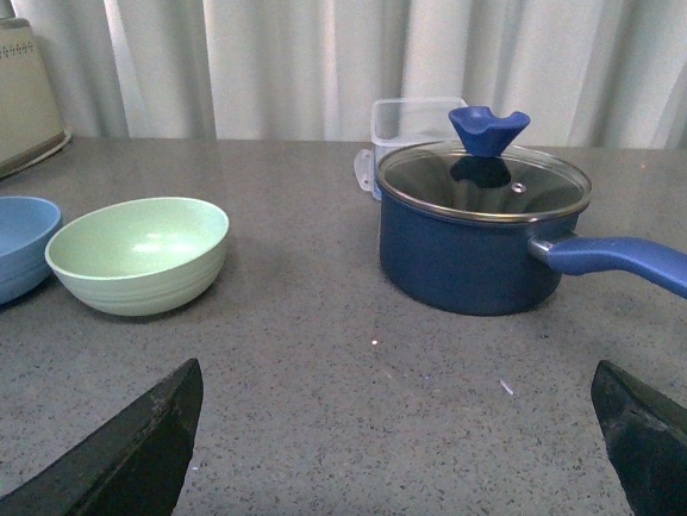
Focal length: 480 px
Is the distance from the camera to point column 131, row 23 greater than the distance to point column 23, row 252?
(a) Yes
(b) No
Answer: (a) Yes
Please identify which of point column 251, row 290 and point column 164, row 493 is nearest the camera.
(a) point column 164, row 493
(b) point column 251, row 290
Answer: (a) point column 164, row 493
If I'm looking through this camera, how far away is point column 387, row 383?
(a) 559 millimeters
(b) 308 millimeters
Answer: (b) 308 millimeters
